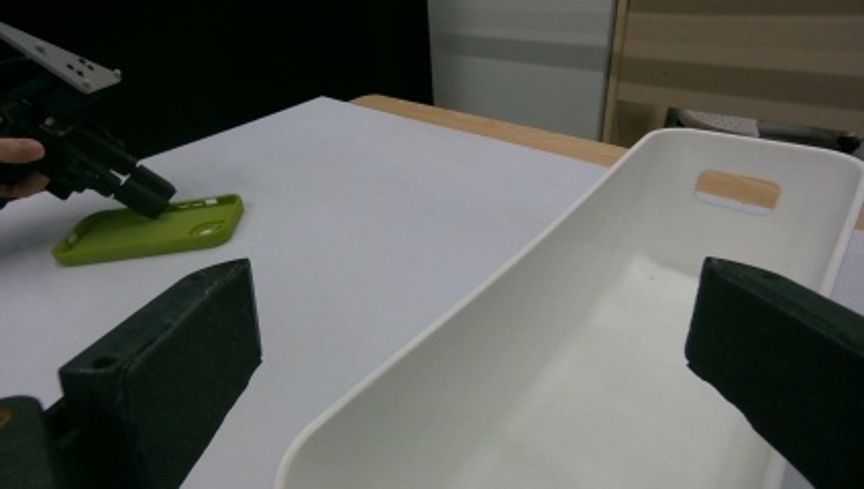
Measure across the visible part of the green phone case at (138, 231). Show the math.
Real span ≈ 15.5 cm
Edges: (58, 242), (240, 218)
Apparent span = √((240 - 58)² + (242 - 218)²) = 184 px
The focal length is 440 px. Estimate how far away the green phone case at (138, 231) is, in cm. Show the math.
Distance from the camera = focal length × real span / apparent span = 440 × 15.5 / 184 = 37.1 cm
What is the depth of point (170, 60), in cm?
98.8
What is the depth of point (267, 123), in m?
0.646
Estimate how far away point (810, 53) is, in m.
1.081
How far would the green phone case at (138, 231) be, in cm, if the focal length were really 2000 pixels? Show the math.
Distance from the camera = focal length × real span / apparent span = 2000 × 15.5 / 184 = 168.5 cm
